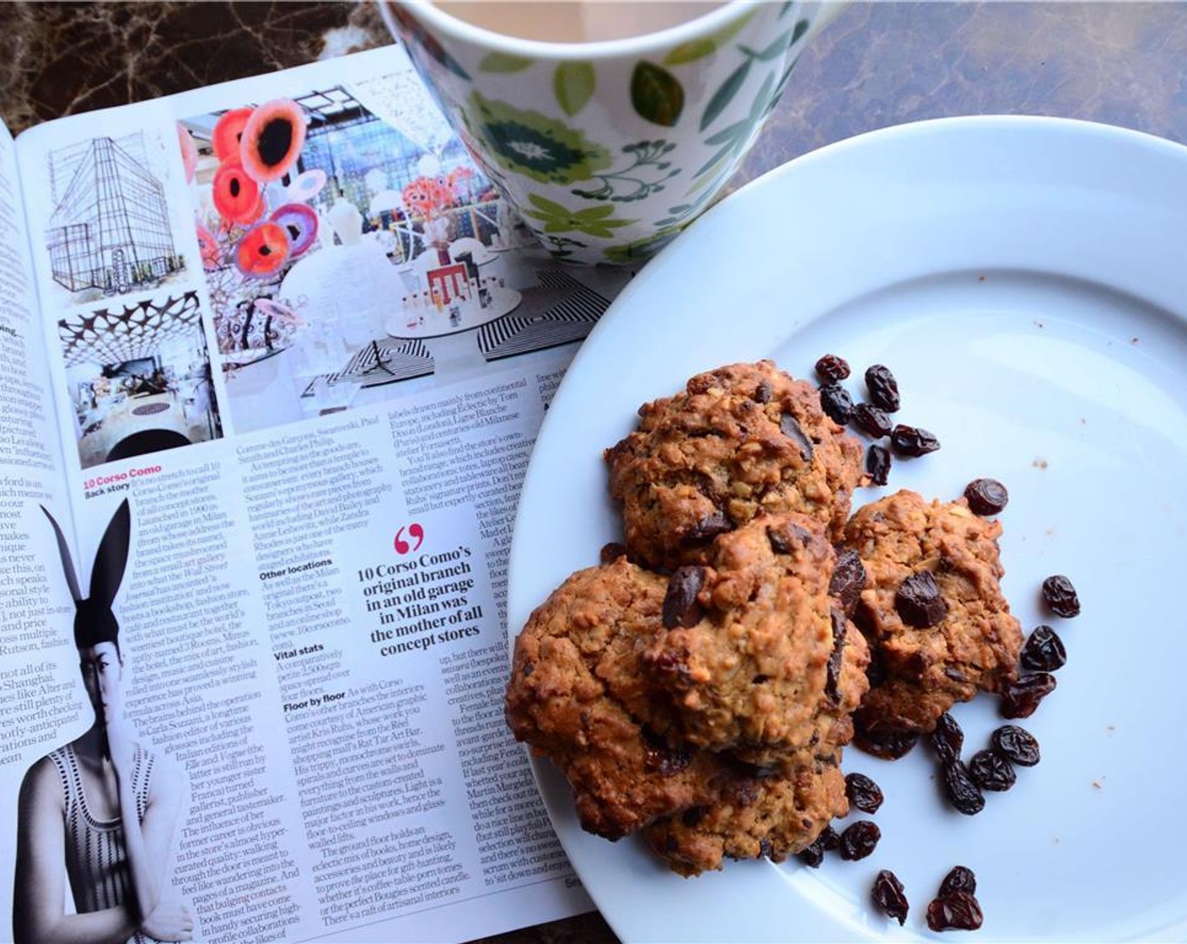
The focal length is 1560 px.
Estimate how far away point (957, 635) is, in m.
0.369
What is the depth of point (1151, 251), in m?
0.388
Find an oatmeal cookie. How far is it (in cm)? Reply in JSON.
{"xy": [604, 702], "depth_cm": 34.4}
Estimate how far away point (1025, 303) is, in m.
0.398
